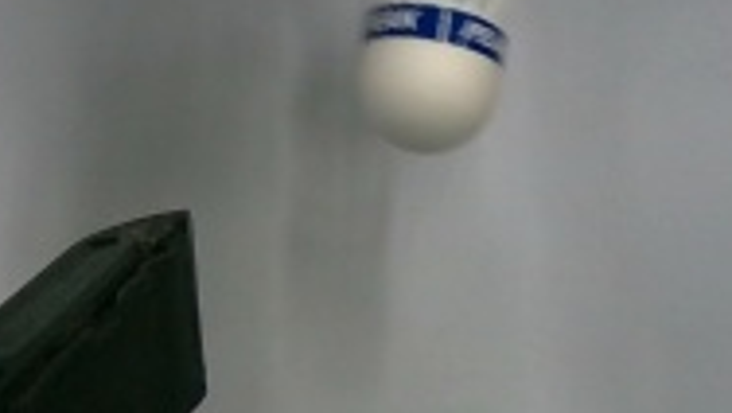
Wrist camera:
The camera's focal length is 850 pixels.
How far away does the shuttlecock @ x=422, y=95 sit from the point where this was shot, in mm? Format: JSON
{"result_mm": 144}
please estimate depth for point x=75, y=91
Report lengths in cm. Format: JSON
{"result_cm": 25.8}
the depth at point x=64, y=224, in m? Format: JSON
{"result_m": 0.246}
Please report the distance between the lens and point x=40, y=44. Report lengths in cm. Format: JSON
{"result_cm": 26.3}
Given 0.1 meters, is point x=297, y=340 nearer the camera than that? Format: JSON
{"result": false}
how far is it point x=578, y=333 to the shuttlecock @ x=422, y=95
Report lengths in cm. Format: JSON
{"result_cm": 10.5}
